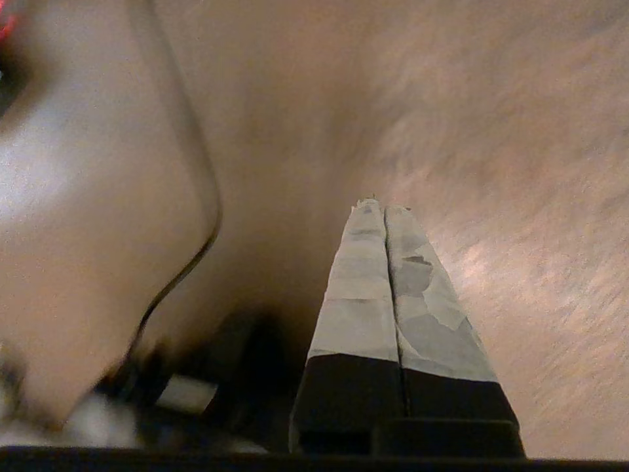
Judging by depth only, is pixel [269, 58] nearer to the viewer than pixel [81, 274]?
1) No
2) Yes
2)
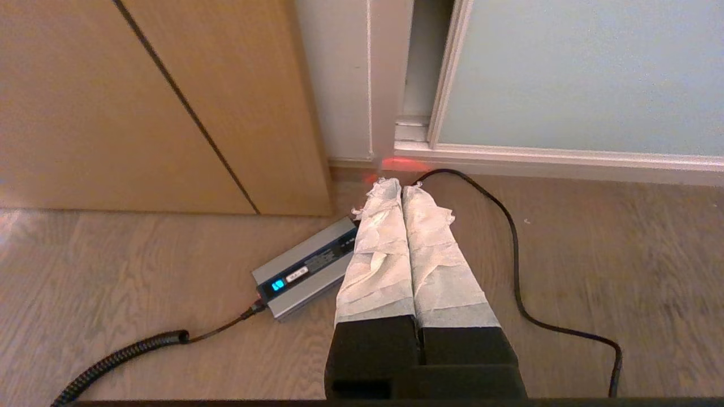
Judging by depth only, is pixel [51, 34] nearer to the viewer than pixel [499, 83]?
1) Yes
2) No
1)
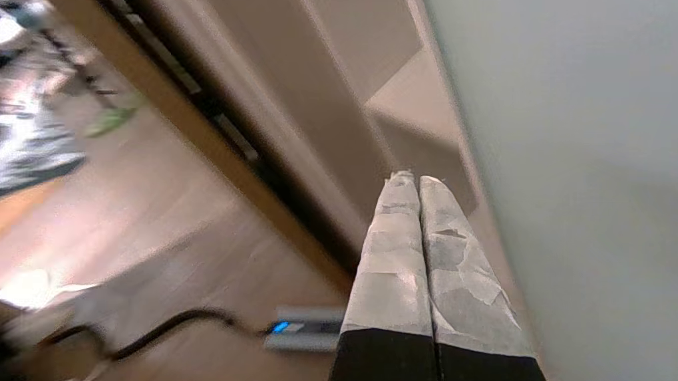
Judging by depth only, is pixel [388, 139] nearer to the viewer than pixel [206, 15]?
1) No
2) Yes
1)
